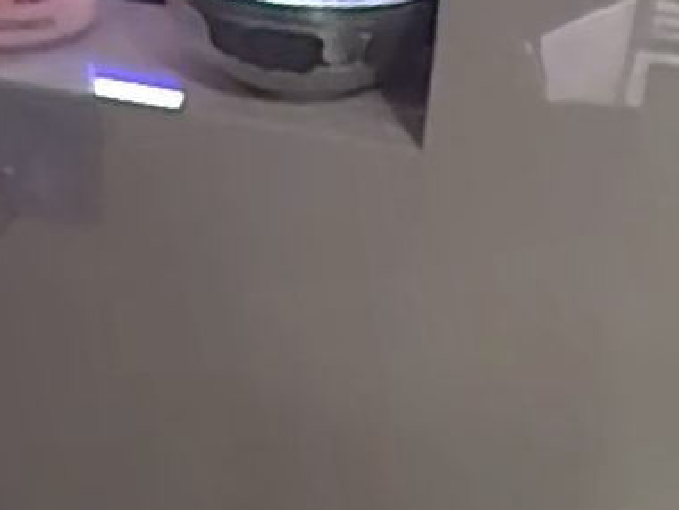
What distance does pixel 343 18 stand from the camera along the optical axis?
601 millimetres

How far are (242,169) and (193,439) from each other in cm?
23.3

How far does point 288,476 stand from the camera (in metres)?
0.832

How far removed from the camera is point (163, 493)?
861 mm

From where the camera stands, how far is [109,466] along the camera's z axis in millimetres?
846

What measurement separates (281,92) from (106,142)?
8.6 cm

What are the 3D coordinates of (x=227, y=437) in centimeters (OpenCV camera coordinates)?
(-6.6, 10.8, 81.7)

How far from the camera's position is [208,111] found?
2.127 ft

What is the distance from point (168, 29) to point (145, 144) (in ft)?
0.180

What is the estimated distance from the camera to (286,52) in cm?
62.1

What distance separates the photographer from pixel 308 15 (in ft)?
1.971

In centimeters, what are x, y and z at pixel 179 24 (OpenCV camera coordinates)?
(-7.3, -10.4, 63.1)

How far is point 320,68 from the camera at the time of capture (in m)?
0.633

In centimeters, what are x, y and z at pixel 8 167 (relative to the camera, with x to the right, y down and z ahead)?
(-15.6, -4.1, 65.2)

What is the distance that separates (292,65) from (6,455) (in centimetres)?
35.5

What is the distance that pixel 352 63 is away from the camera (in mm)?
632

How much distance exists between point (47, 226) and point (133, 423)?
188mm
